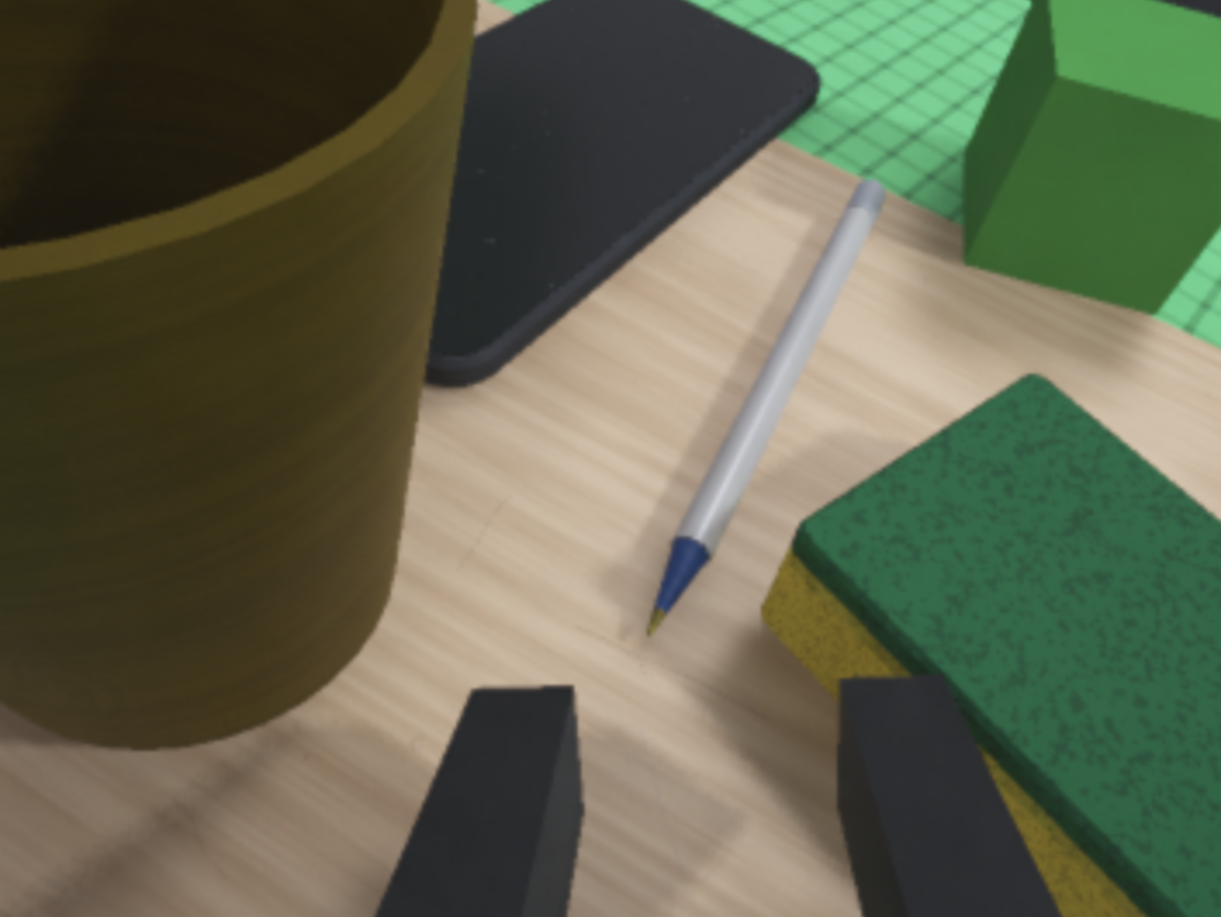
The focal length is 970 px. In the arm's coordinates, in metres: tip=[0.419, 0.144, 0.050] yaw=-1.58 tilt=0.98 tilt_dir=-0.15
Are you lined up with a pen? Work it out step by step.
Pen: pixel (766, 403)
Spot straight below the gripper: (681, 797)
Error right in the image ≈ 0.017 m
Error up in the image ≈ 0.076 m
Image right, in the arm's axes = (cos(yaw), sin(yaw)) = (cos(-1.58), sin(-1.58)) = (-0.009, -1.000)
Image up, in the arm's axes = (-sin(yaw), cos(yaw)) = (1.000, -0.009)
Move = error right · image right + error up · image up = 0.017 · (-0.009, -1.000) + 0.076 · (1.000, -0.009) = (0.076, -0.018) m
New position = tip + move = (0.419, 0.144) + (0.076, -0.018) = (0.495, 0.126) m
Distance to move = √(0.076² + (-0.018)²) = 0.078 m
Lined up (within 0.02 m)? 0.078 ≥ 0.02, so no
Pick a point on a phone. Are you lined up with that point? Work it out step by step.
Phone: pixel (593, 153)
Spot straight below the gripper: (681, 797)
Error right in the image ≈ -0.020 m
Error up in the image ≈ 0.149 m
Image right, in the arm's axes = (cos(yaw), sin(yaw)) = (cos(-1.58), sin(-1.58)) = (-0.009, -1.000)
Image up, in the arm's axes = (-sin(yaw), cos(yaw)) = (1.000, -0.009)
Move = error right · image right + error up · image up = -0.020 · (-0.009, -1.000) + 0.149 · (1.000, -0.009) = (0.149, 0.019) m
New position = tip + move = (0.419, 0.144) + (0.149, 0.019) = (0.568, 0.163) m
Distance to move = √(0.149² + 0.019²) = 0.150 m
Lined up (within 0.02 m)? 0.150 ≥ 0.02, so no
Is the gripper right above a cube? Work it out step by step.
Cube: pixel (1115, 143)
Spot straight below the gripper: (681, 797)
Error right in the image ≈ 0.091 m
Error up in the image ≈ 0.134 m
Image right, in the arm's axes = (cos(yaw), sin(yaw)) = (cos(-1.58), sin(-1.58)) = (-0.009, -1.000)
Image up, in the arm's axes = (-sin(yaw), cos(yaw)) = (1.000, -0.009)
Move = error right · image right + error up · image up = 0.091 · (-0.009, -1.000) + 0.134 · (1.000, -0.009) = (0.133, -0.092) m
New position = tip + move = (0.419, 0.144) + (0.133, -0.092) = (0.552, 0.052) m
Distance to move = √(0.133² + (-0.092)²) = 0.162 m
Lined up (within 0.02 m)? 0.162 ≥ 0.02, so no
